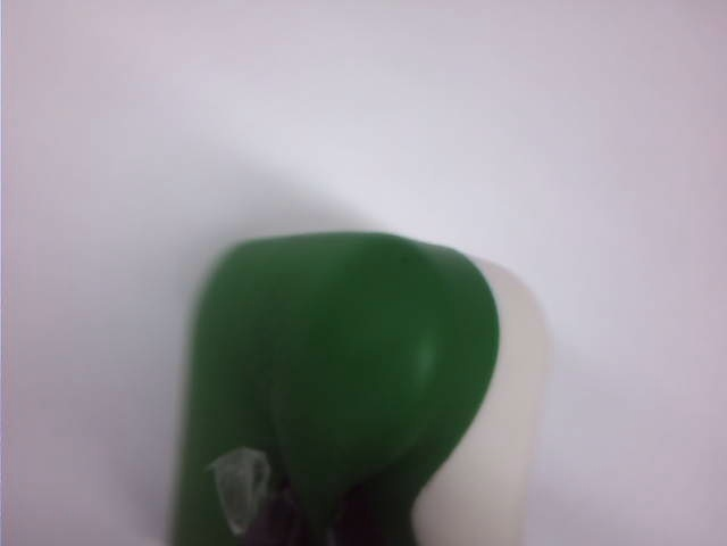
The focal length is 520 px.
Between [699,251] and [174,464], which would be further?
[699,251]

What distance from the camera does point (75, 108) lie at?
147 mm

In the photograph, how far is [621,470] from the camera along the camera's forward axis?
184mm

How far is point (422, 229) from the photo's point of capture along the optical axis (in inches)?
6.61

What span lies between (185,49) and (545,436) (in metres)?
0.17

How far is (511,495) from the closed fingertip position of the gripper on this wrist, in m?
0.10

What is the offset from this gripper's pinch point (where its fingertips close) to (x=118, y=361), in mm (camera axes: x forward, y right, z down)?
(54, -64, -11)

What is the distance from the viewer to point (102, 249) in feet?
0.49

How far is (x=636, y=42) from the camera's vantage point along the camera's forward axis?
7.15 inches

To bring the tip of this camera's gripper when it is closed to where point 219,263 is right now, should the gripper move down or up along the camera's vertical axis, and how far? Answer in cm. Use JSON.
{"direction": "up", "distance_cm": 4.0}

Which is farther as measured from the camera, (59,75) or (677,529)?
(677,529)

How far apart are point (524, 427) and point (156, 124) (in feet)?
0.49

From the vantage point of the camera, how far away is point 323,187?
6.34 inches

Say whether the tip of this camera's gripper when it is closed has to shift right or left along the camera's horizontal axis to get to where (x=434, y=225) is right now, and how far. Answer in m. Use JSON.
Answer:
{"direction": "right", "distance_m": 0.030}

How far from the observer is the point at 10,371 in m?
0.14

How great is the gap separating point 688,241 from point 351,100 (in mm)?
131

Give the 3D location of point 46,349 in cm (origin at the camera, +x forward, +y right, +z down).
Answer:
(14.6, -9.1, 2.2)

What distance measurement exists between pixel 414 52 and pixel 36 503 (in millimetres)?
175

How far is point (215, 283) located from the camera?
15.2 cm

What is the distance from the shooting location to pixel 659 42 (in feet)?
0.60

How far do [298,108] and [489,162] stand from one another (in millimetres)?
64

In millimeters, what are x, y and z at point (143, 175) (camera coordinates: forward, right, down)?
(151, -66, -28)

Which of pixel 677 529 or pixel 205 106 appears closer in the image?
pixel 205 106

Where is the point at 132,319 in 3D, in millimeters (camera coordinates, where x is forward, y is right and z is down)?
(151, -69, 14)
